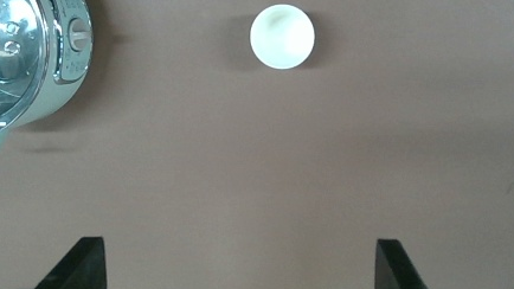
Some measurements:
Along where the gripper points, the separation between its tips and the cup seen at column 282, row 32 is 41 centimeters.
As shown by the wrist cam, the gripper reaches the cup seen at column 282, row 32 in aim by moving up.
With the gripper as reference, the cup seen at column 282, row 32 sits to the right.
